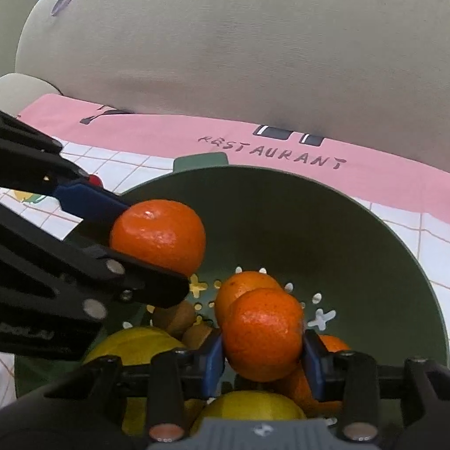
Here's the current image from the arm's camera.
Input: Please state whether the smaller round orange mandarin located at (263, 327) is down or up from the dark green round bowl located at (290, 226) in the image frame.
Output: down
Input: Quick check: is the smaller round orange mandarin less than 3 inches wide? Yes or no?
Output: yes
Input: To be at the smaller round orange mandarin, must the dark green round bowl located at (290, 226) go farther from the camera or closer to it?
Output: closer
